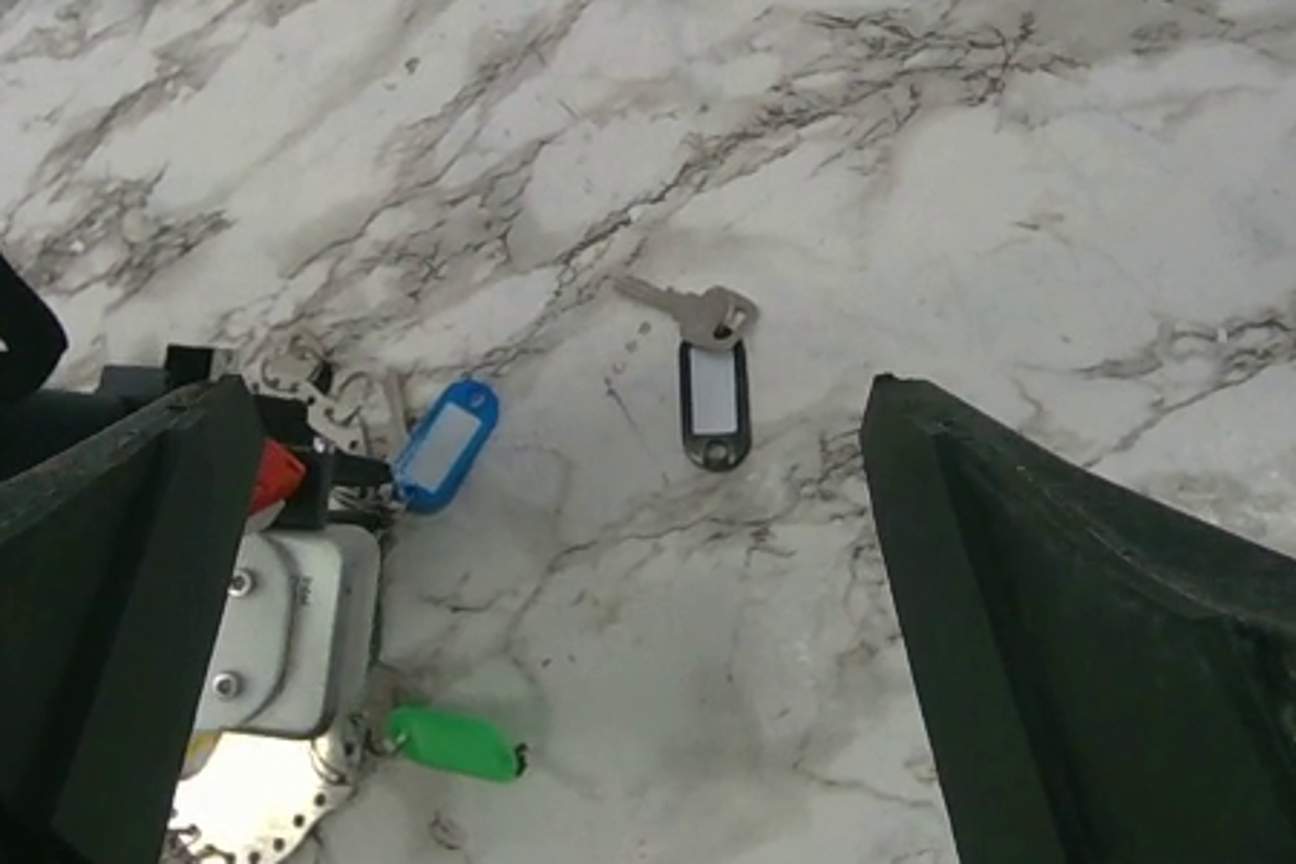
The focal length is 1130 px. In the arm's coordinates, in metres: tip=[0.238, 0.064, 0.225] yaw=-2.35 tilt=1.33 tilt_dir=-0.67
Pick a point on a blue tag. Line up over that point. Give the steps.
Blue tag: at (444, 444)
Spot straight below the gripper: (877, 617)
Error right in the image ≈ -0.140 m
Error up in the image ≈ 0.065 m
Image right, in the arm's axes = (cos(yaw), sin(yaw)) = (cos(-2.35), sin(-2.35)) = (-0.703, -0.711)
Image up, in the arm's axes = (-sin(yaw), cos(yaw)) = (0.711, -0.703)
Move = error right × image right + error up × image up = -0.140 × (-0.703, -0.711) + 0.065 × (0.711, -0.703) = (0.145, 0.054) m
Goal = tip + move = (0.238, 0.064) + (0.145, 0.054) = (0.383, 0.118) m
Distance to move = √(0.145² + 0.054²) = 0.155 m
Lined up already (within 0.02 m)? 0.155 ≥ 0.02, so no
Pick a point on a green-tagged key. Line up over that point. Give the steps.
Green-tagged key: at (456, 744)
Spot straight below the gripper: (877, 617)
Error right in the image ≈ -0.131 m
Error up in the image ≈ -0.032 m
Image right, in the arm's axes = (cos(yaw), sin(yaw)) = (cos(-2.35), sin(-2.35)) = (-0.703, -0.711)
Image up, in the arm's axes = (-sin(yaw), cos(yaw)) = (0.711, -0.703)
Move = error right × image right + error up × image up = -0.131 × (-0.703, -0.711) + (-0.032) × (0.711, -0.703) = (0.069, 0.116) m
Goal = tip + move = (0.238, 0.064) + (0.069, 0.116) = (0.307, 0.180) m
Distance to move = √(0.069² + 0.116²) = 0.135 m
Lined up already (within 0.02 m)? 0.135 ≥ 0.02, so no
